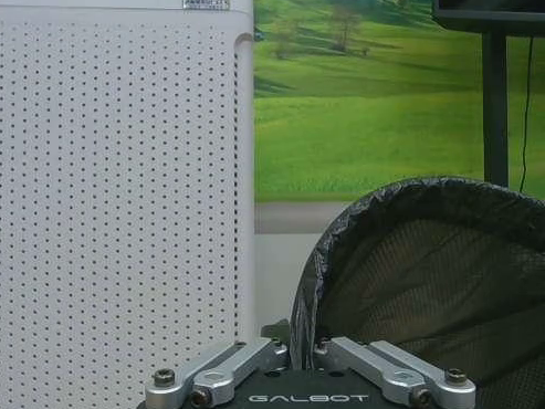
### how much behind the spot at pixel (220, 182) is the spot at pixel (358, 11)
It's 585 millimeters deeper.

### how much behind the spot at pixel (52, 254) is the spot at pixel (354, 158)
It's 574 millimeters deeper.

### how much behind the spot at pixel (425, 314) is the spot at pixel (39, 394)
It's 341 millimeters deeper.

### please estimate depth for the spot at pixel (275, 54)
It's about 1219 millimeters away.

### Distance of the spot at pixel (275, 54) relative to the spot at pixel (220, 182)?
They're about 686 millimeters apart.

